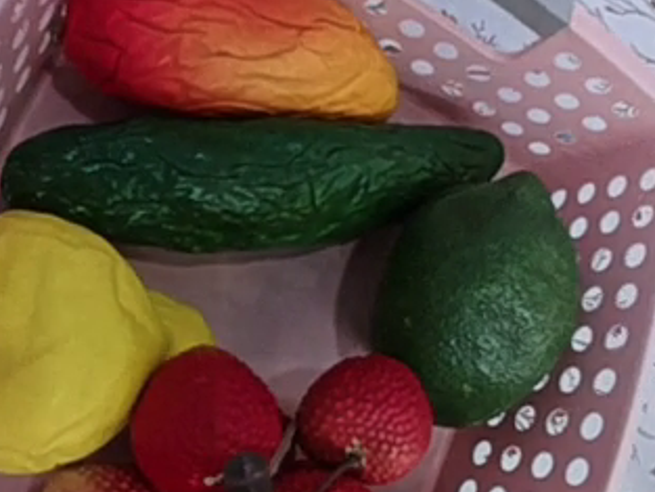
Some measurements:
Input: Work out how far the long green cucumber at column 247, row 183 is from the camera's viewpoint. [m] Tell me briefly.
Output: Close to 0.199 m.
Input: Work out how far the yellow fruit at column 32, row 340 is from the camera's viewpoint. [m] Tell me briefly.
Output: Close to 0.148 m.
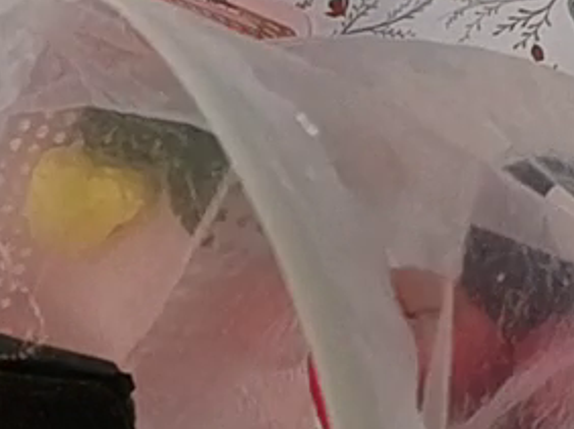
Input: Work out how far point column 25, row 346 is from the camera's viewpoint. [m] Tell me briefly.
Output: Close to 0.111 m.
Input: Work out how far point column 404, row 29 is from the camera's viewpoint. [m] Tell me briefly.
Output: Close to 0.381 m.
